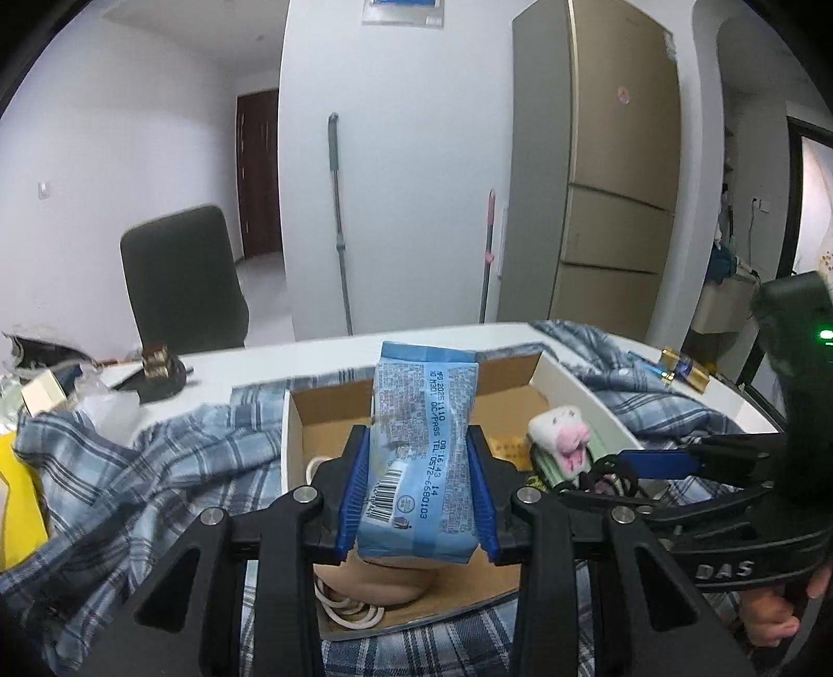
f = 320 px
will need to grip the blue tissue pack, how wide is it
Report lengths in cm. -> 3.3cm wide.
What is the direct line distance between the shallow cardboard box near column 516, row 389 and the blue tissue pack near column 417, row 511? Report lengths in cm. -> My estimate is 24.0cm.
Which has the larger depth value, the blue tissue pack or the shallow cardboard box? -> That's the shallow cardboard box.
